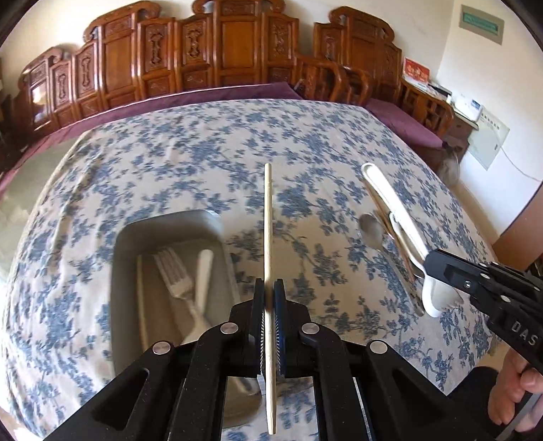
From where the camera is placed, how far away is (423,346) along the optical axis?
18.8 centimetres

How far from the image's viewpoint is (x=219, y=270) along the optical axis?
0.787 feet

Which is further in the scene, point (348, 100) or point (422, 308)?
point (348, 100)

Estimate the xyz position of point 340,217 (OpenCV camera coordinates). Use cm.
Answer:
(10.2, -0.4, 31.2)

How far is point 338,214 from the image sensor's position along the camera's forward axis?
0.315m

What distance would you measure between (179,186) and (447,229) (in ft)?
1.617

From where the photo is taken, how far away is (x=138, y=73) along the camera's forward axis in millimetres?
866

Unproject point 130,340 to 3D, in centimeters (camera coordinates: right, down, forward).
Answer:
(-13.8, 11.5, 15.6)

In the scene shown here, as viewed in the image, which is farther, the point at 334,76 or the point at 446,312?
the point at 334,76

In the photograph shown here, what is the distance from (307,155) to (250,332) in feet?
1.242

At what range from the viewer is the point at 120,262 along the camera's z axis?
0.188 meters

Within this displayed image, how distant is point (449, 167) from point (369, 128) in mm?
1353

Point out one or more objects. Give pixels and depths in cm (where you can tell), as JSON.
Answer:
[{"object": "white-handled utensil", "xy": [203, 274], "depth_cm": 22.6}, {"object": "single wooden chopstick", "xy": [269, 217]}, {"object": "metal fork", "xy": [174, 274], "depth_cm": 22.8}, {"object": "pale stick", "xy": [142, 292], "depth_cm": 20.9}, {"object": "grey rectangular tray", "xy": [128, 238], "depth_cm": 20.7}]

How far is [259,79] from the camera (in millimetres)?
1082

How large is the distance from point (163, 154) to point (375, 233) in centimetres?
40.6

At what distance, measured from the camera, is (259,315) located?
0.288 ft

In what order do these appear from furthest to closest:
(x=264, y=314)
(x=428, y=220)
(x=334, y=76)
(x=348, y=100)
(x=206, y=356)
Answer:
1. (x=348, y=100)
2. (x=334, y=76)
3. (x=428, y=220)
4. (x=264, y=314)
5. (x=206, y=356)

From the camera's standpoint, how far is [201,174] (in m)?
0.348
